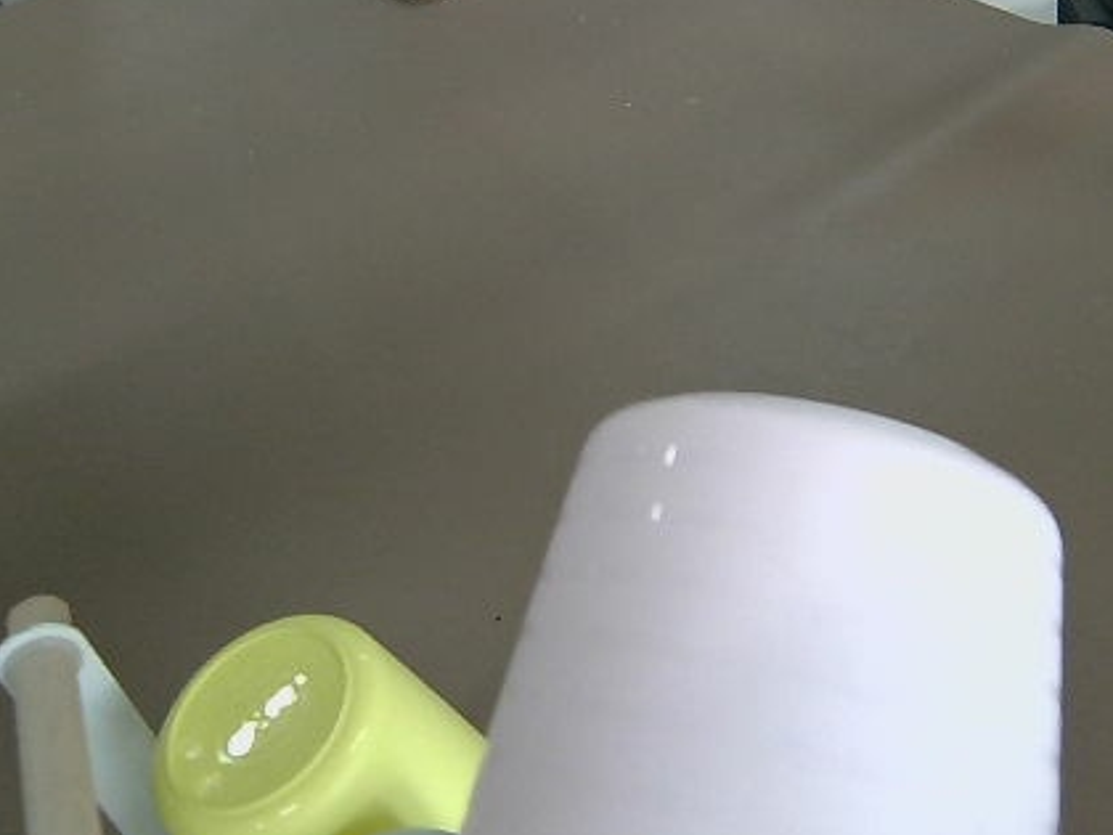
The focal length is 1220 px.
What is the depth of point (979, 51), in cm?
75.6
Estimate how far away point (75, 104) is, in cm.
97.4
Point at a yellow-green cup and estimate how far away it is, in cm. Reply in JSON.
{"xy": [308, 746], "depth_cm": 25.9}
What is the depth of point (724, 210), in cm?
67.5
